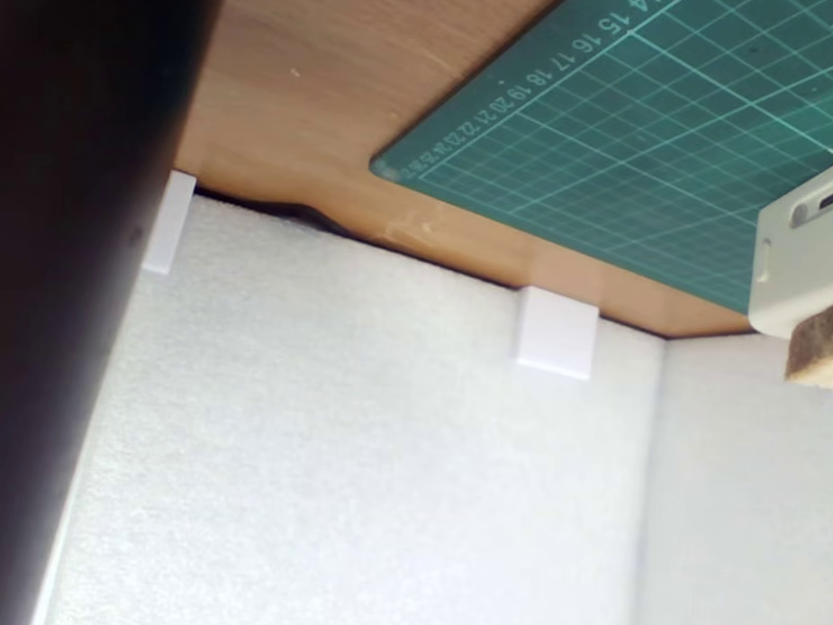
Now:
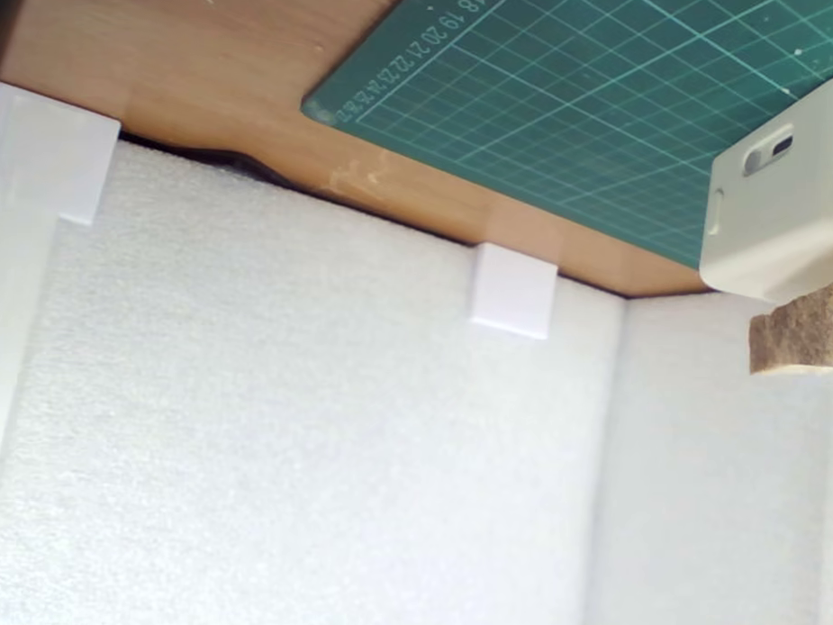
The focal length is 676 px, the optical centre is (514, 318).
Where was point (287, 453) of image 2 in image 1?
[342, 490]
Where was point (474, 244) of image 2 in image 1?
[518, 287]
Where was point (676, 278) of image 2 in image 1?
[717, 320]
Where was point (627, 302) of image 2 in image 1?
[666, 342]
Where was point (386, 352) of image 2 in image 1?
[436, 392]
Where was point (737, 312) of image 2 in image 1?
[779, 353]
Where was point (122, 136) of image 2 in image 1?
[198, 191]
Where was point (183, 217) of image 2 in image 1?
[251, 266]
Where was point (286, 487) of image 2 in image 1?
[341, 524]
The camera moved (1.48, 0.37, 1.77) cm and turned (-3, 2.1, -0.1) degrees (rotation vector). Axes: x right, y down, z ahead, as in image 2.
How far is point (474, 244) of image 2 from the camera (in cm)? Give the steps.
Match in image 1: (518, 287)
Lens distortion: small
With the camera's turn undone = (518, 287) rotated by (3, -2.1, 0.1) degrees = (493, 251)
Shift in x = 493 - 474 = 19 px
Pixels from centre = 493 - 514 = -21 px
Depth = (focal length * move right - pixels from centre * move ahead) / shift = (676 * 1.48 - (-21) * 1.77) / 19 = (1000.48 - (-37.17)) / 19 = 1037.65 / 19 = 54.6 cm
